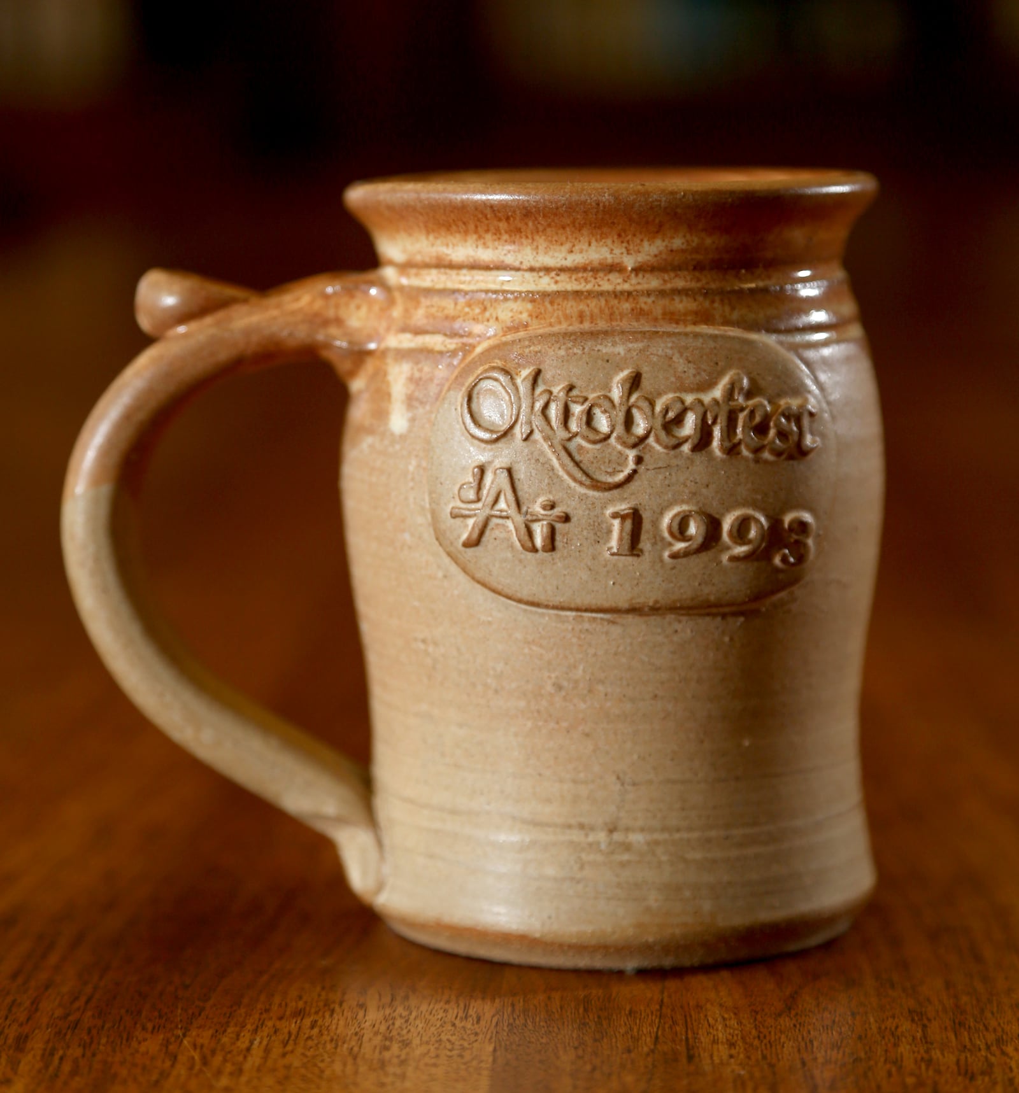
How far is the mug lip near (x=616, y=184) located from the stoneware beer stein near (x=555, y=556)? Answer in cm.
approx. 6.6 cm
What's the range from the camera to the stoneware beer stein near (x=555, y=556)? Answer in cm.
approx. 48.5 cm
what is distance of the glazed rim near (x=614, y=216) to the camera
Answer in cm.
approx. 48.0 cm
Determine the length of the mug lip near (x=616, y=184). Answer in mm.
approx. 93 mm
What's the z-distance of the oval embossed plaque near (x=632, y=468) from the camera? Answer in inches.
approx. 18.9 in
